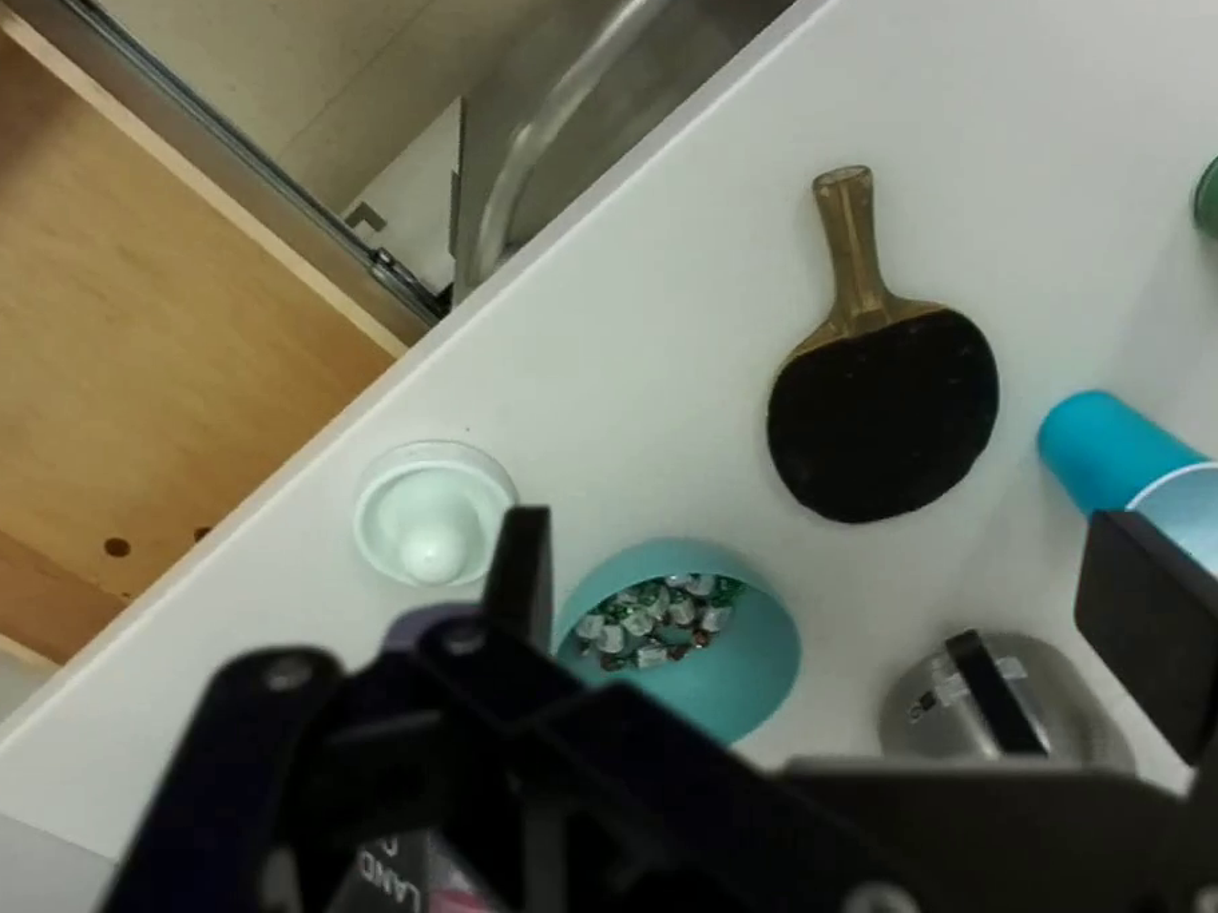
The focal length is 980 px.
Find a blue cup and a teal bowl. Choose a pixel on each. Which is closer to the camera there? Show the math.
Blue cup: at (1123, 467), depth ≈ 60.3 cm
Teal bowl: at (725, 687), depth ≈ 71.8 cm
Compare the depths: 60.3 < 71.8
Answer: blue cup
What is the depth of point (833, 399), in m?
0.627
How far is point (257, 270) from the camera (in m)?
0.716
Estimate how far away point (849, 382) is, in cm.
62.3
